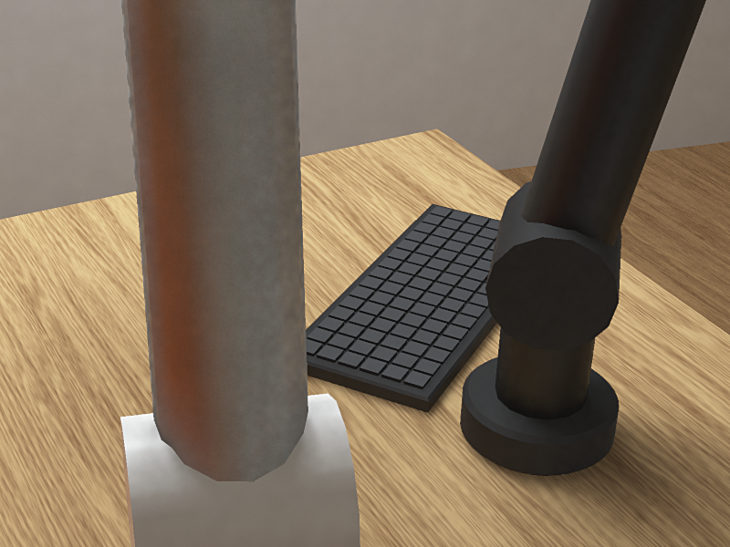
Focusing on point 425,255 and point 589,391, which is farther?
point 425,255

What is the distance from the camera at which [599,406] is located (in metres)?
0.965

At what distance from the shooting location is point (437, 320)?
1097 millimetres

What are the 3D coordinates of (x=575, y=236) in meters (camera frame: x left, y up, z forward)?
(-0.138, 0.024, 0.863)

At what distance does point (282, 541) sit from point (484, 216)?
71.1cm

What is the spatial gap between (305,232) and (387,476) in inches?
14.54

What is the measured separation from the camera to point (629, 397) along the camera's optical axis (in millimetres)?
1035

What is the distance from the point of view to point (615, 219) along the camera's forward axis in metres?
0.873

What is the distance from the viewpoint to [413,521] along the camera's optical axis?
0.902 m

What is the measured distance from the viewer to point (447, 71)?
3014mm

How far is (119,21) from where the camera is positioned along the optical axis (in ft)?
8.899

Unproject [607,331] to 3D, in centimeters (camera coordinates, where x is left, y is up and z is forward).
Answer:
(-20.5, -4.9, 111.8)

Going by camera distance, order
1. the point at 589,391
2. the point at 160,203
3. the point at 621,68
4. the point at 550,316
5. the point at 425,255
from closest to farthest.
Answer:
1. the point at 160,203
2. the point at 621,68
3. the point at 550,316
4. the point at 589,391
5. the point at 425,255

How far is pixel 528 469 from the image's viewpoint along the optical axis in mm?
943

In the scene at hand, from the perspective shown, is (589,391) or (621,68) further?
(589,391)

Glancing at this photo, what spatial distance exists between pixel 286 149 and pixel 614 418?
19.08 inches

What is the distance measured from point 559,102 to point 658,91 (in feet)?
0.215

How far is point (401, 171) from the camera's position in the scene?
137.4cm

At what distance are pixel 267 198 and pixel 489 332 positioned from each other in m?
0.582

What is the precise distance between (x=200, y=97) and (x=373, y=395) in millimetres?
531

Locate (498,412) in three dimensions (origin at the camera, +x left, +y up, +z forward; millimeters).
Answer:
(-97, -101, 955)

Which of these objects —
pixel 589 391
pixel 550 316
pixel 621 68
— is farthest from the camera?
pixel 589 391

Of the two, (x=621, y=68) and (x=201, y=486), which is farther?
(x=621, y=68)
